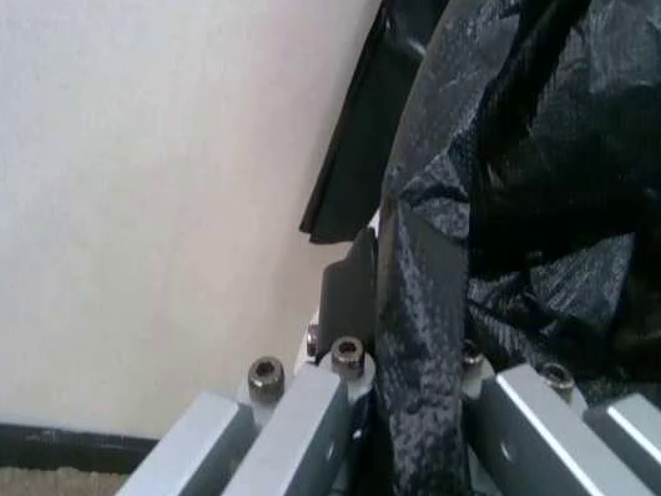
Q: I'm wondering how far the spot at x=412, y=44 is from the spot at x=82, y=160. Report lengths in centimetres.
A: About 25.3 cm.
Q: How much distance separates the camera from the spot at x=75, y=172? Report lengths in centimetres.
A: That's 31.7 cm.
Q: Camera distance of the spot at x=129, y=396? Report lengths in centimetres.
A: It's roughly 44.4 cm from the lens.
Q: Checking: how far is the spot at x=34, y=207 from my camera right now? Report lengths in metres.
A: I'd say 0.325 m.
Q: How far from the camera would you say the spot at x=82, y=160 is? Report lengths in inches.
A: I'd say 12.3 in.
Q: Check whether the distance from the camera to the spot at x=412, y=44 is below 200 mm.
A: No.
